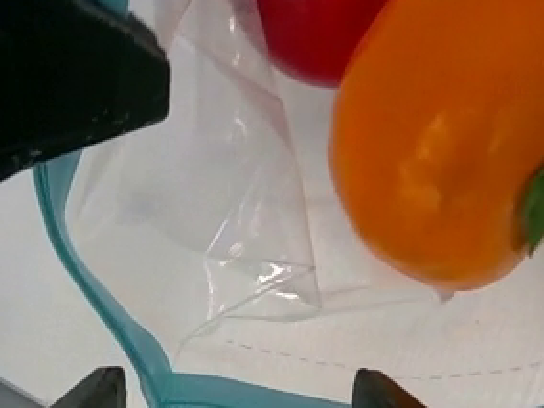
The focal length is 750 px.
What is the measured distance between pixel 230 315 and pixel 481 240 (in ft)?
0.556

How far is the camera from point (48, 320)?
1.201 feet

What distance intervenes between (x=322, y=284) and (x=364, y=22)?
0.413 ft

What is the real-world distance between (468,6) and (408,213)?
1.79 inches

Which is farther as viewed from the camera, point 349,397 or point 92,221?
point 92,221

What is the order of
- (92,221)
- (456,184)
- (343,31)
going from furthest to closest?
(92,221) → (343,31) → (456,184)

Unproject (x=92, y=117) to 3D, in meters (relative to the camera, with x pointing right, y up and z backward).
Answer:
(-0.029, 0.014, -0.124)

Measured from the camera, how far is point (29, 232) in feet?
1.194

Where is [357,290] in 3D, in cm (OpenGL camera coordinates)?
(3.4, -3.5, -29.9)

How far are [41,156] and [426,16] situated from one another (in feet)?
0.298

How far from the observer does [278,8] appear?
218 mm

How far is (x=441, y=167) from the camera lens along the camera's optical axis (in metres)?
0.165

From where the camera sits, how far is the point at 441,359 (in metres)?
0.288

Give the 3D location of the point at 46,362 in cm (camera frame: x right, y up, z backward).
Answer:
(-11.4, -8.0, -37.1)

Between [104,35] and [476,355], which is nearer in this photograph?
[104,35]

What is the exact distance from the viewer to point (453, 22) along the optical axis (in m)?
0.165

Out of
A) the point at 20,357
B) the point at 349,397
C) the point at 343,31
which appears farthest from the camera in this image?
the point at 20,357

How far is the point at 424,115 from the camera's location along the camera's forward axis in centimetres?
16.4

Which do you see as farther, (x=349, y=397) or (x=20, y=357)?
(x=20, y=357)

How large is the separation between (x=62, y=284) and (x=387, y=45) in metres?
0.238

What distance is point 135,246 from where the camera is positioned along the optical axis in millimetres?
339

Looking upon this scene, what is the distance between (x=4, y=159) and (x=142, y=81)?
26 millimetres

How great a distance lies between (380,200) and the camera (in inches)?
6.88
